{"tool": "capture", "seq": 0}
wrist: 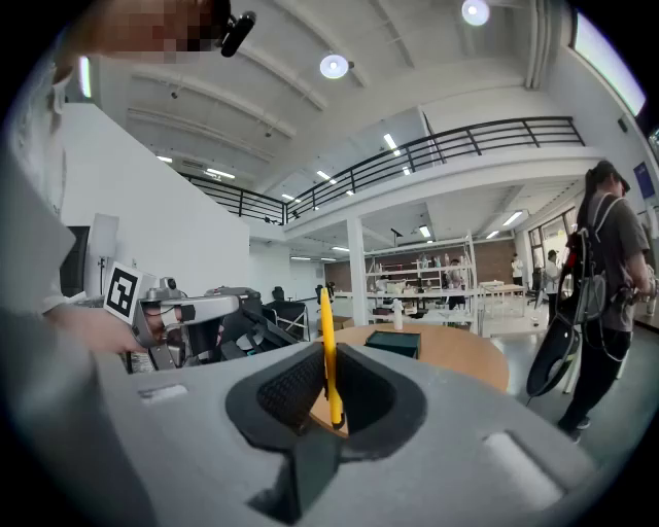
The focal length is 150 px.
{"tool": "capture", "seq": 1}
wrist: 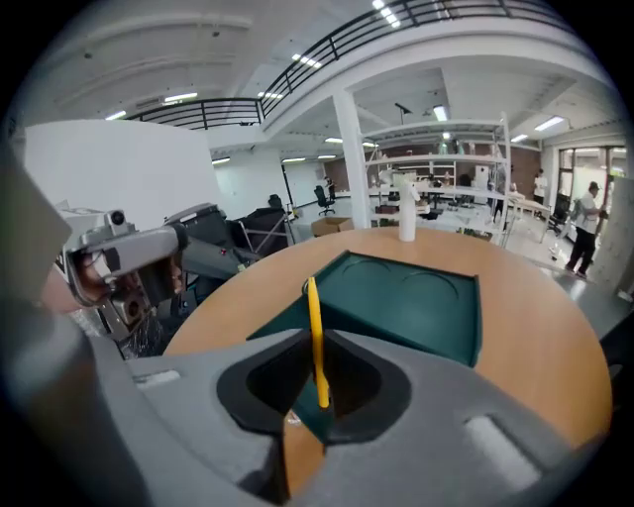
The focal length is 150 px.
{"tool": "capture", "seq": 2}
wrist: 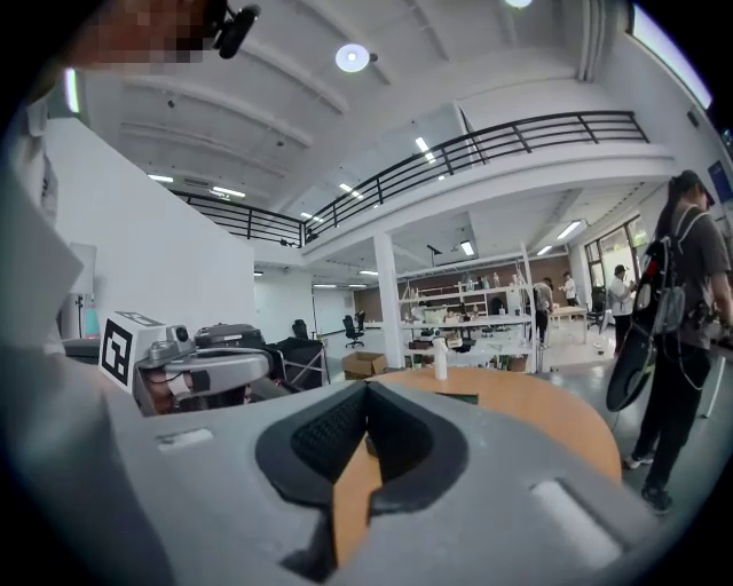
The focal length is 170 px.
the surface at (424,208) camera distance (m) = 2.34
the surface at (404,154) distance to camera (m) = 4.39
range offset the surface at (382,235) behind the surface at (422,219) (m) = 0.38
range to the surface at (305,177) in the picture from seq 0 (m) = 6.28
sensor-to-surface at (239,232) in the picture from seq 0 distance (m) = 2.13
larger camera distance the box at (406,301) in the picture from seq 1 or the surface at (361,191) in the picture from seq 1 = surface at (361,191) in the picture from seq 1
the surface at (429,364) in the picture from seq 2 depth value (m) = 2.77
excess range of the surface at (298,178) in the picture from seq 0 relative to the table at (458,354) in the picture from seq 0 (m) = 5.82
